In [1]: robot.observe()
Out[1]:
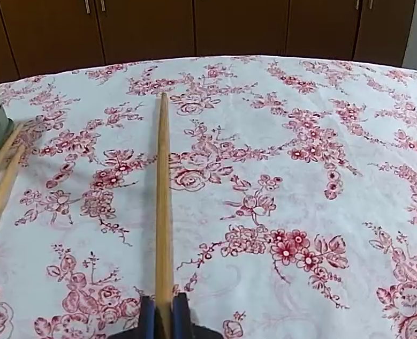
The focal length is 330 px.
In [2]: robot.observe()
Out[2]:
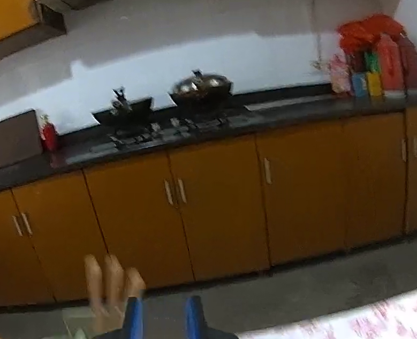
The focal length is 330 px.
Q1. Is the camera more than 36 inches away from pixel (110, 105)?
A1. Yes.

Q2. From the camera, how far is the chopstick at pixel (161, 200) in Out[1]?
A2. 6.5 inches.

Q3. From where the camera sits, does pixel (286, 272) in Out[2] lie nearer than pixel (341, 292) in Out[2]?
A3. No.

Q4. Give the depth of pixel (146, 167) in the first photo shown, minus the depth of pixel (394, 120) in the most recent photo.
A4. -47.7 inches.

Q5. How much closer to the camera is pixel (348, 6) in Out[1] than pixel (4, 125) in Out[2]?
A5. 17.8 inches.

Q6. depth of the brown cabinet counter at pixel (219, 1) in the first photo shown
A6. 47.8 inches.

